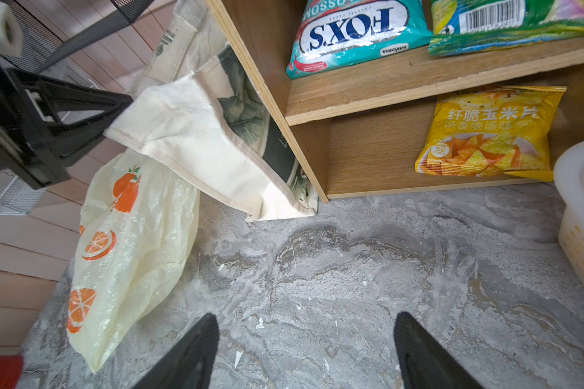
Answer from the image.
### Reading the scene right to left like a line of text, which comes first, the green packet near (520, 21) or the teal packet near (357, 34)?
the green packet

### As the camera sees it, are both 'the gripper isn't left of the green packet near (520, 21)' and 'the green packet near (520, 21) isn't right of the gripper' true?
no

